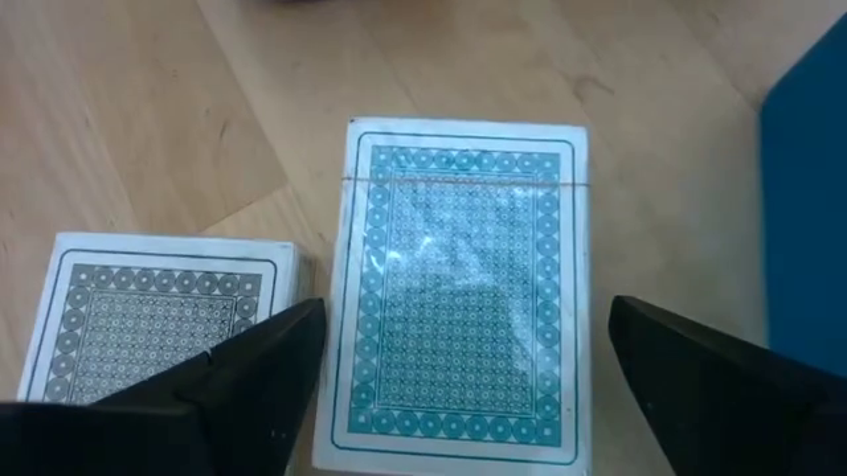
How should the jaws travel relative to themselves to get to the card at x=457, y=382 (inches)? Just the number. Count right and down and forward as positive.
(-0.1, +0.5, -0.4)
